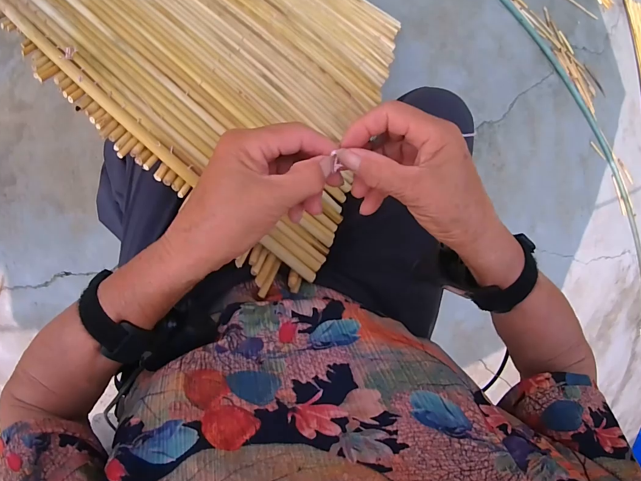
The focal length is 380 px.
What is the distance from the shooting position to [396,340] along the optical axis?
0.288m

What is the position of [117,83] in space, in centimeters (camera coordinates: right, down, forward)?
(-16.3, -12.5, 25.1)

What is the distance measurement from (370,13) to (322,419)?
0.736 meters

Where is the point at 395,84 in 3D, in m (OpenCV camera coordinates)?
(0.176, -0.353, 0.795)

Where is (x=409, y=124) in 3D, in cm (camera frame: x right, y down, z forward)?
(5.6, -7.1, 22.1)

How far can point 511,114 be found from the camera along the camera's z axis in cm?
87.1

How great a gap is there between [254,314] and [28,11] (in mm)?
324

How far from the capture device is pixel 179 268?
0.213 m

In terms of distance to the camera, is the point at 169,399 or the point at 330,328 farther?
the point at 330,328

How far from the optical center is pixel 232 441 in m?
0.185

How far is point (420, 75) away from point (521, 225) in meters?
0.496

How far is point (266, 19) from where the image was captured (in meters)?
0.433

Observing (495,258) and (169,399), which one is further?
(495,258)

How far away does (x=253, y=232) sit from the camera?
21.2 centimetres

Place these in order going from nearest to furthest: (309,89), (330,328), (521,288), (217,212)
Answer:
(217,212), (521,288), (330,328), (309,89)

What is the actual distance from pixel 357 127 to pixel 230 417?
19.8 cm

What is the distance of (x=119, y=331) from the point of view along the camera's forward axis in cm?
21.9

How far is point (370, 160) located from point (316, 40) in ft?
1.172

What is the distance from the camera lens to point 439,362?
0.261m

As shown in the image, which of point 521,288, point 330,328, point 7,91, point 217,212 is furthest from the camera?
point 7,91

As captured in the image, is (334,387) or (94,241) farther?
(94,241)

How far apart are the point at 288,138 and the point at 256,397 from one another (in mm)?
162

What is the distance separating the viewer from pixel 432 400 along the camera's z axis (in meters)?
0.223
